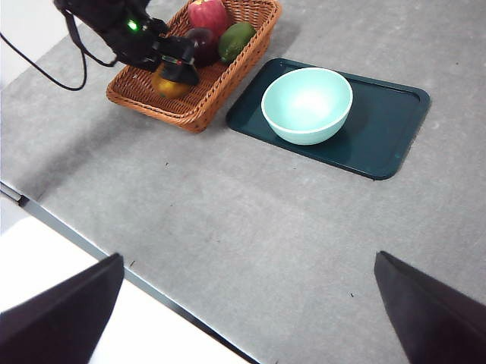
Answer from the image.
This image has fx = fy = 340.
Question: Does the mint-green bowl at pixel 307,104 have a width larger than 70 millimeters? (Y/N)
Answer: Y

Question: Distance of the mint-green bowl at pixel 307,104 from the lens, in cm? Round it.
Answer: Approx. 51 centimeters

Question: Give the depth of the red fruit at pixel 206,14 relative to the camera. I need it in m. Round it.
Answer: Approx. 0.59 meters

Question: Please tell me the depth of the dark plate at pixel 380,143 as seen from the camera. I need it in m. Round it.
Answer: Approx. 0.46 meters

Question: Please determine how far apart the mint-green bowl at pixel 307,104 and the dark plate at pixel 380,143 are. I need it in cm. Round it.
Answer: Approx. 12 centimeters

